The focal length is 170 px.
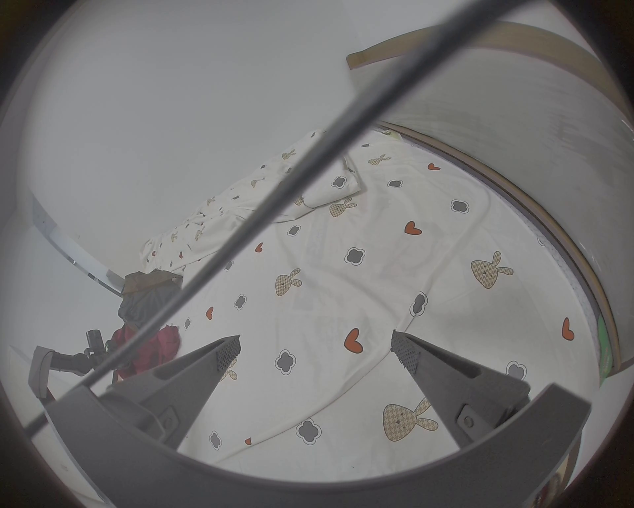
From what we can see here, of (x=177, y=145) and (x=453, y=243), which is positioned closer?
(x=453, y=243)

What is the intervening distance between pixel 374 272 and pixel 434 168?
0.401 metres

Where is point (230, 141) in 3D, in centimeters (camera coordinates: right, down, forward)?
(-50.8, -66.3, 83.0)

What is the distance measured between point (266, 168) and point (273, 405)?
3.194 ft

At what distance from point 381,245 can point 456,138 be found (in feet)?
1.420

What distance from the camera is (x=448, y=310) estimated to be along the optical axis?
0.768ft

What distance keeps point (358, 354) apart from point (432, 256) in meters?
0.231

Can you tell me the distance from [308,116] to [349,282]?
3.248ft

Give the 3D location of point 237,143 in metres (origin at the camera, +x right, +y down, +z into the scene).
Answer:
(-0.466, -0.657, 0.846)

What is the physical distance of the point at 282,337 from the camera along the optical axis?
1.110ft

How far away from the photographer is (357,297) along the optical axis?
322 millimetres

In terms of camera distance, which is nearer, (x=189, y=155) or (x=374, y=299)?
(x=374, y=299)

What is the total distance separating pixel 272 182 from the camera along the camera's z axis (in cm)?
72.6

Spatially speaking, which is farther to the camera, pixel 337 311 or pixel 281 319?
pixel 281 319

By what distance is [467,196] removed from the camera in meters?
0.330

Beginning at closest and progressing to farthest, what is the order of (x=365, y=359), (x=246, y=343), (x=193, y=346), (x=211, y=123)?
(x=365, y=359)
(x=246, y=343)
(x=193, y=346)
(x=211, y=123)

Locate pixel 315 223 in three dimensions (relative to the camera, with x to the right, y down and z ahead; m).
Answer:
(-0.003, -0.094, 0.507)

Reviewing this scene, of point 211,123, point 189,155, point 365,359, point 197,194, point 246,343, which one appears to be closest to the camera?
point 365,359

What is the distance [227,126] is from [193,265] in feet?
2.596

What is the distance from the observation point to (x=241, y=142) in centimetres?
85.0

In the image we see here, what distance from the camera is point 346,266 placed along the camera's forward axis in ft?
1.227

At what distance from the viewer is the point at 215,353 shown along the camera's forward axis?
0.067 metres

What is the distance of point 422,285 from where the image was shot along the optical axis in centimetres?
27.8
